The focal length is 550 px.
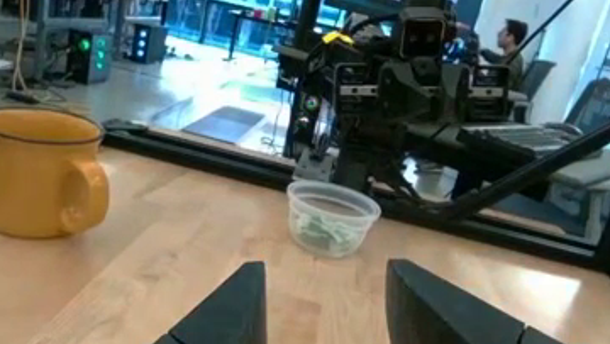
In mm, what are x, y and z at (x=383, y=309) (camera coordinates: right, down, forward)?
(72, 128, 513)

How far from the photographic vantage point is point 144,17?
5.461 m

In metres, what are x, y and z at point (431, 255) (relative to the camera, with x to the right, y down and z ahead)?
(0.152, 0.101, 0.673)

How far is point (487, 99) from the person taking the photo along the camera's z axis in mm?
602

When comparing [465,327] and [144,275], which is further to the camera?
[144,275]

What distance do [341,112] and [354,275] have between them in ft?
0.580

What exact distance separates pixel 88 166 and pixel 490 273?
0.470m

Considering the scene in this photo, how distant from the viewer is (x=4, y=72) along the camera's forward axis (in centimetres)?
444.2

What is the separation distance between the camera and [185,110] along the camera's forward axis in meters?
4.852

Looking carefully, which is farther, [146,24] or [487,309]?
[146,24]

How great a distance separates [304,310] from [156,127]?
19.94 inches

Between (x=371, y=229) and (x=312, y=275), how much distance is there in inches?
7.29

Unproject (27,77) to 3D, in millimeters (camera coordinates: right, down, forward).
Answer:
(-2464, -842, 4731)

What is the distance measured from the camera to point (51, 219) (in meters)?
0.475

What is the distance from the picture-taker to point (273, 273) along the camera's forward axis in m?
0.528

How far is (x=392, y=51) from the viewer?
68.8 cm

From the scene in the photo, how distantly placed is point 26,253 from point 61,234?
4.0 centimetres

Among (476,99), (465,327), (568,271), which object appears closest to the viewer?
(465,327)

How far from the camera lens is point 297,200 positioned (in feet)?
1.967

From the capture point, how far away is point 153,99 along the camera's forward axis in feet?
16.587

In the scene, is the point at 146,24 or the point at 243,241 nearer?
the point at 243,241

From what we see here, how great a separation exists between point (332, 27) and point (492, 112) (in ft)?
2.538

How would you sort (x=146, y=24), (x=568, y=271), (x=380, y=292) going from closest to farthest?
1. (x=380, y=292)
2. (x=568, y=271)
3. (x=146, y=24)
